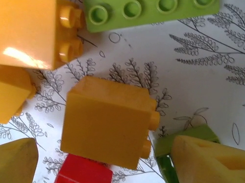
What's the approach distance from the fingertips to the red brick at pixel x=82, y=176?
Roughly 0.6 cm.
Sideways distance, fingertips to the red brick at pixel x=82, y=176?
That's 1.3 cm to the left.
